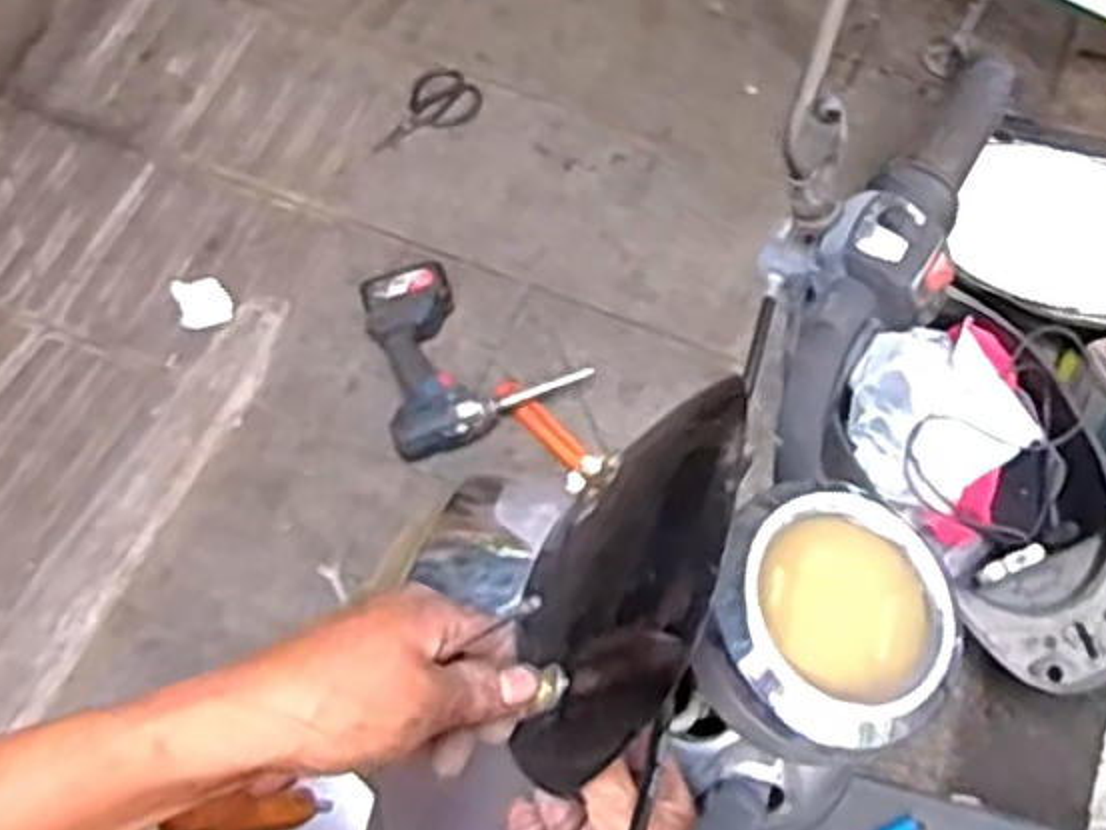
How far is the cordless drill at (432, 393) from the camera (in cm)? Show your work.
Opposite edges: (389, 434), (596, 374)
Physical size ≈ 28.3 cm
Size in pixels = √((596 - 389)² + (434 - 374)²) = 216 px
Focal length ≈ 1310 px
Depth = focal length · physical size / size in pixels = 1310 · 28.3 / 216 = 171.6 cm
